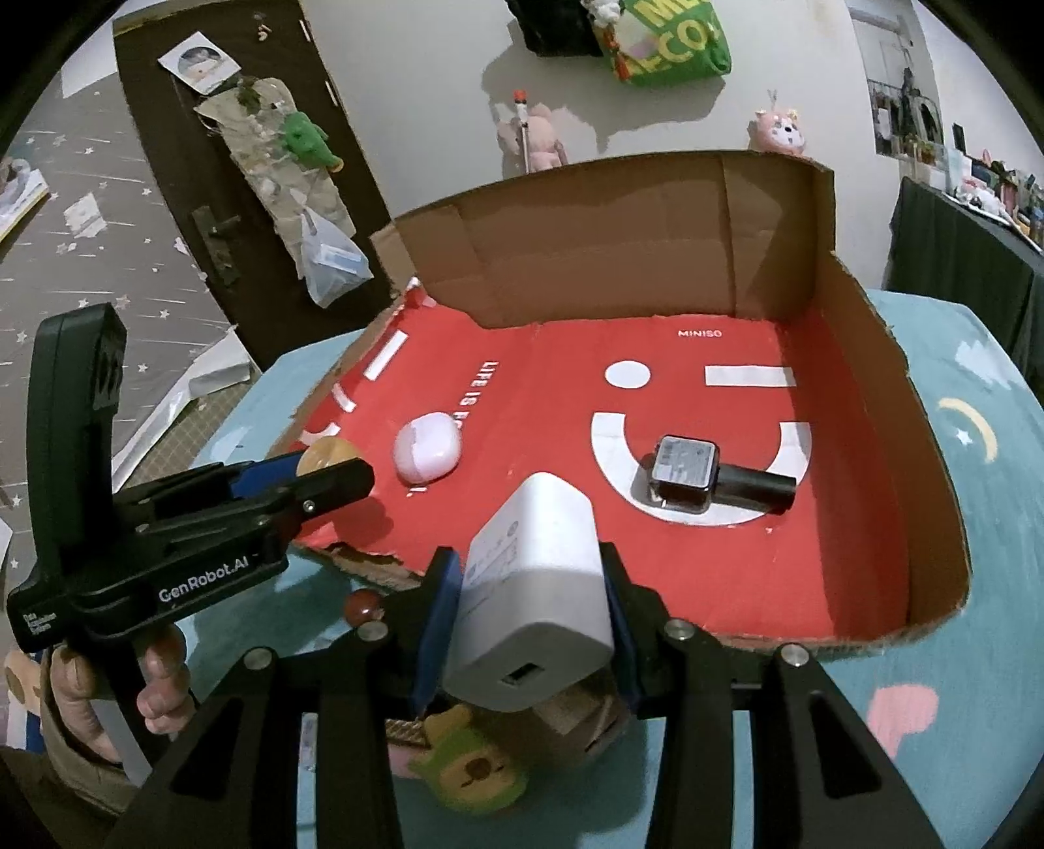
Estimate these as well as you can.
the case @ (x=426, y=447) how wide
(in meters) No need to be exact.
Looks like 0.05m.
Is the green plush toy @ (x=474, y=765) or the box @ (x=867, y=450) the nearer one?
The closer one is the green plush toy.
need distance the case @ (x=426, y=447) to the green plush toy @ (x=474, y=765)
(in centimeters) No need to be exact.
Estimated: 18cm.
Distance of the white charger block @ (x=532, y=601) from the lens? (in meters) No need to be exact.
It's 0.08m away.
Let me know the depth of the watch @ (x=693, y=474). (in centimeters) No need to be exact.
Estimated at 18cm.
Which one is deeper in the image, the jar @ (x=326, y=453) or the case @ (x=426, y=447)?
Looks like the case.
